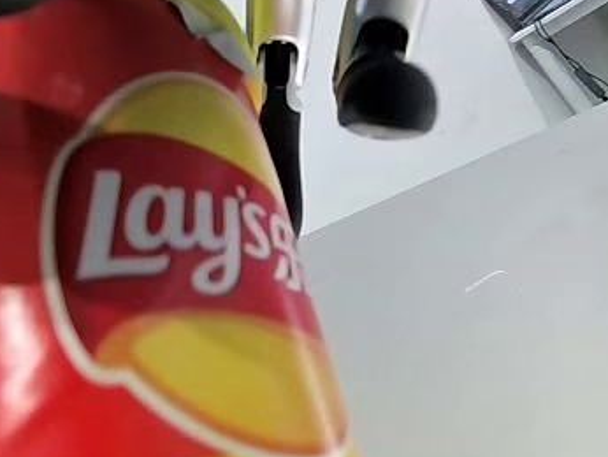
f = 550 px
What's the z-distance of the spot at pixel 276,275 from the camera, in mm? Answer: 70 mm
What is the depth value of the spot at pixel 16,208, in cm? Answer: 5.8 cm
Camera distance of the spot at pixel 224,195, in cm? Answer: 7.0 cm
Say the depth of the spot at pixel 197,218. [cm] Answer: 6.6 cm
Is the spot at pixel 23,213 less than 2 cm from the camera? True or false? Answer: false
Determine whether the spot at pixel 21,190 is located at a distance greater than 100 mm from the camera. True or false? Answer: false
